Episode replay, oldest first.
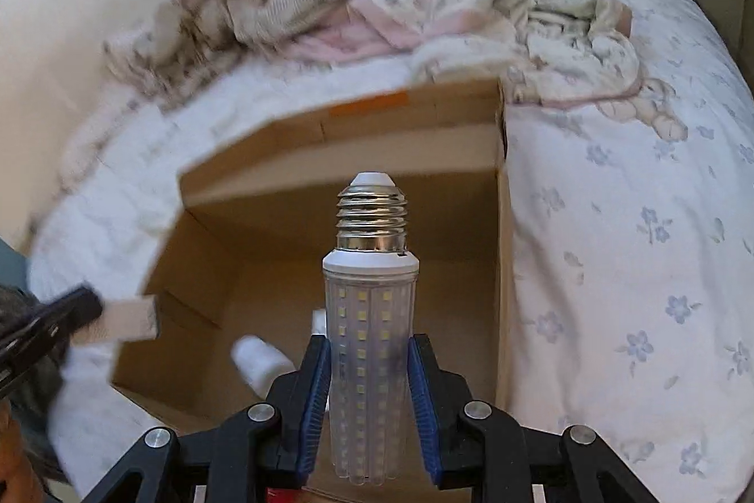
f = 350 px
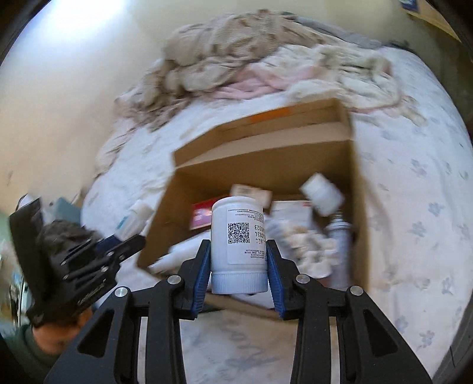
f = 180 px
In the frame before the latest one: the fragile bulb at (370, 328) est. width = 30 mm
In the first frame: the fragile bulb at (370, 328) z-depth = 115 mm
